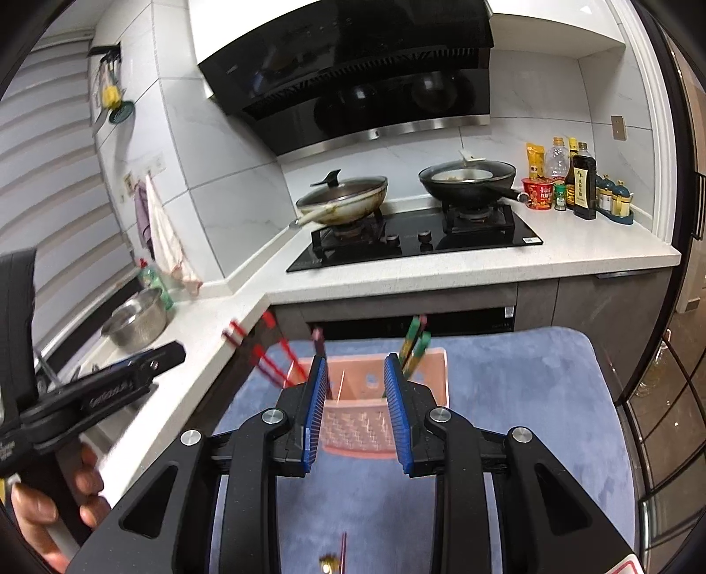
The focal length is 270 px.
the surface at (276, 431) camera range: 7.2 cm.
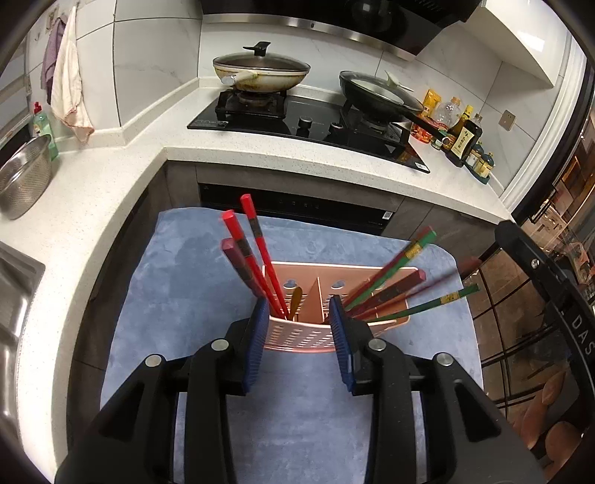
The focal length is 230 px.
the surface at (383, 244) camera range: 46.8 cm.
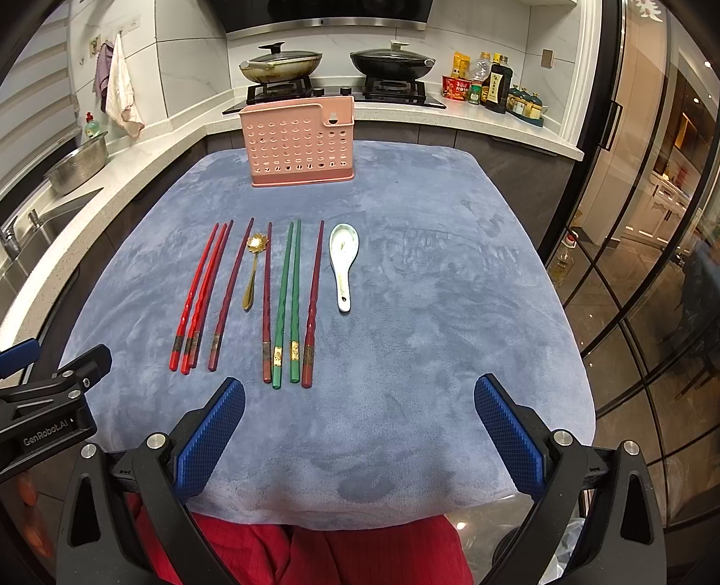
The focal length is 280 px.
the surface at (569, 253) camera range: 116.1 cm.
